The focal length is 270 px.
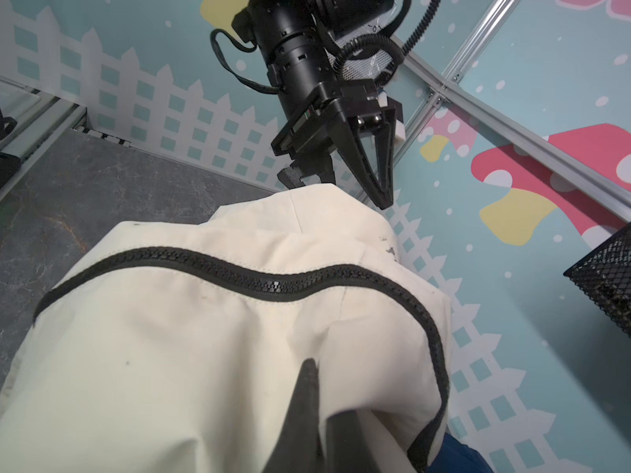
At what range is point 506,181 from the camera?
1.737 ft

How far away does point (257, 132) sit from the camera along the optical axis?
2.190 feet

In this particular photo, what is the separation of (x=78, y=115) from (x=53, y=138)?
98mm

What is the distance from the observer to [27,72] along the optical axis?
0.50m

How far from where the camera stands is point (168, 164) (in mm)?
575

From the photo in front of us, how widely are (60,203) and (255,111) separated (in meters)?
0.41

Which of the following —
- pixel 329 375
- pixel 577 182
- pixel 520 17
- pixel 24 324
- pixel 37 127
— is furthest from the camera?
pixel 520 17

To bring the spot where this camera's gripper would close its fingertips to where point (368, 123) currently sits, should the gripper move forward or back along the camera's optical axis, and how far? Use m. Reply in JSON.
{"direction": "forward", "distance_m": 0.117}

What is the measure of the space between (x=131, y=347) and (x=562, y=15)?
2.626 feet

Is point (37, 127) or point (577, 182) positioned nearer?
point (577, 182)

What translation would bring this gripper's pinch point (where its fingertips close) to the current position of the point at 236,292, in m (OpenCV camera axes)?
(-0.041, -0.023, 0.035)

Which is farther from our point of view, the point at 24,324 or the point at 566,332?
the point at 566,332

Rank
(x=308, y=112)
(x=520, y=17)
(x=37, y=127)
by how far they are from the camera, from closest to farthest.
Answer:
(x=308, y=112), (x=37, y=127), (x=520, y=17)

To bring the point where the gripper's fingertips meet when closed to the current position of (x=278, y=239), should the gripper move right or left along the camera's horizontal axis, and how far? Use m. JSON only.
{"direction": "left", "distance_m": 0.025}

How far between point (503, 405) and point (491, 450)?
7.8 centimetres

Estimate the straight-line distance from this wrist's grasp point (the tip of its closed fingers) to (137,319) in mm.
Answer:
73

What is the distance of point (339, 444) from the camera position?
0.06m

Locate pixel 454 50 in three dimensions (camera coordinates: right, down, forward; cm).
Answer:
(34.3, -42.7, 63.0)

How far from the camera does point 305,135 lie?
0.23m

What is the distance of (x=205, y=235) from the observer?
6.00 inches

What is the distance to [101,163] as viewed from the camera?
1.598ft

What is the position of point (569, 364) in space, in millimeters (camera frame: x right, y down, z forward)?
(397, 185, 408)

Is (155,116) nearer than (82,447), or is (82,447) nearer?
(82,447)

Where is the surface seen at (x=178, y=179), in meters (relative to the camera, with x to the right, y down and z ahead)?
(-0.288, -0.114, 0.563)

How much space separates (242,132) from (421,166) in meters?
0.48

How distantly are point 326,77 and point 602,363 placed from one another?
53.1cm

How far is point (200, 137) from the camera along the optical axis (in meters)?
0.65
